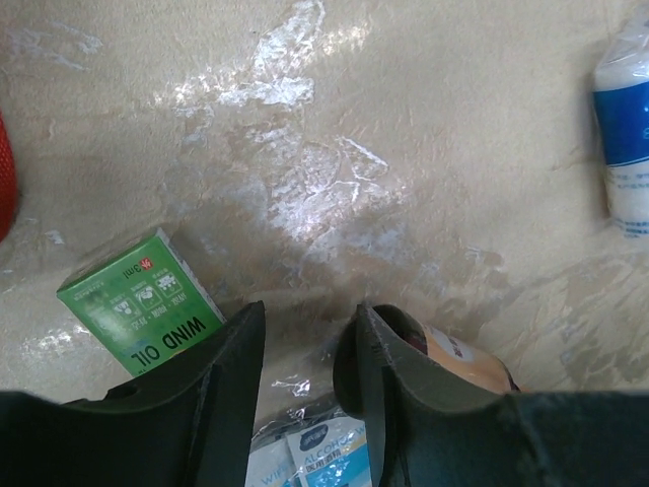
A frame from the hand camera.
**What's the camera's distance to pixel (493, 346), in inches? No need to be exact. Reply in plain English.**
Pixel (493, 346) appears at a camera distance of 8 in.

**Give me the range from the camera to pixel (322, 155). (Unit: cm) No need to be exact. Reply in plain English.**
The distance from the camera to pixel (322, 155) is 15 cm.

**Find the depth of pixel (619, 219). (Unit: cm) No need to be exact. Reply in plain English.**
Pixel (619, 219) appears at a camera distance of 20 cm.

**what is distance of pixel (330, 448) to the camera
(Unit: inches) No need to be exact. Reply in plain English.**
From the viewpoint of this photo, pixel (330, 448) is 7 in away.

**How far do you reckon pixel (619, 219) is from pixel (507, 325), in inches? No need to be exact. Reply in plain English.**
The estimated distance from pixel (507, 325) to pixel (619, 219) is 3 in.

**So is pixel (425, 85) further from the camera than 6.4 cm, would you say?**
Yes

